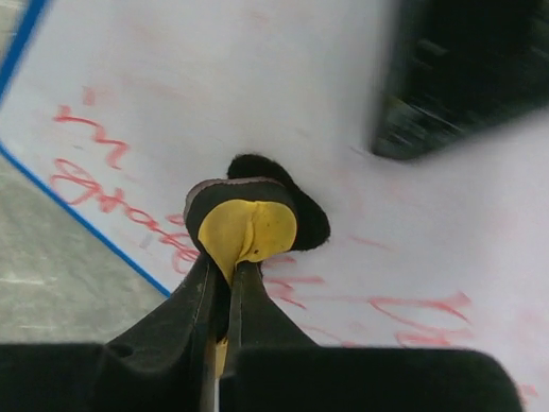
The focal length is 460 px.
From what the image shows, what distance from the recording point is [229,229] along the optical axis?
4.92 inches

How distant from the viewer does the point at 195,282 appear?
114mm

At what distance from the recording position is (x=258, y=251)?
0.129 m

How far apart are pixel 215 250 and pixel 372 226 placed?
0.051 m

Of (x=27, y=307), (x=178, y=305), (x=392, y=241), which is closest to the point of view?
(x=178, y=305)

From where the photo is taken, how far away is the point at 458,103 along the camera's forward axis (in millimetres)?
95

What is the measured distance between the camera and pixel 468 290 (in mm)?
153

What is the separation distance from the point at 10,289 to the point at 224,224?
0.156 m

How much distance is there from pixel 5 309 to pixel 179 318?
0.582 feet

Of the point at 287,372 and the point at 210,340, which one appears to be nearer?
the point at 287,372

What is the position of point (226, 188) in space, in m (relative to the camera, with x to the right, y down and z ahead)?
(-0.014, -0.005, 0.130)

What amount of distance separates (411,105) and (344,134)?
0.109 feet

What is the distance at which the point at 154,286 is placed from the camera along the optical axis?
0.770ft

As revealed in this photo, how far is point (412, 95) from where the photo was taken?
0.318ft

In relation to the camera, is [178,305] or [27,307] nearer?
[178,305]

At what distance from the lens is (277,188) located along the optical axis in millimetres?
132

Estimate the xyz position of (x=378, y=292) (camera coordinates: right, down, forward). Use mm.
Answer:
(36, 31, 166)

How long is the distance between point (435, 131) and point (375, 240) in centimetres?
5.5

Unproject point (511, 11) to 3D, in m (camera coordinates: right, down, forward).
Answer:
(0.038, -0.032, 0.077)

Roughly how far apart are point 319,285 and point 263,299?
75 mm

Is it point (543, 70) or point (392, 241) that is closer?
point (543, 70)

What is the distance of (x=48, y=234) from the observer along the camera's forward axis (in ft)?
0.721

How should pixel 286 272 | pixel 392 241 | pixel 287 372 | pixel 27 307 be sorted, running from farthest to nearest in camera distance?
pixel 27 307, pixel 286 272, pixel 392 241, pixel 287 372
